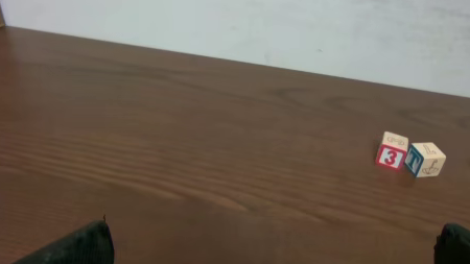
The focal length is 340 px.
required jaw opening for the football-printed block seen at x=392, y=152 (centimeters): 2.9
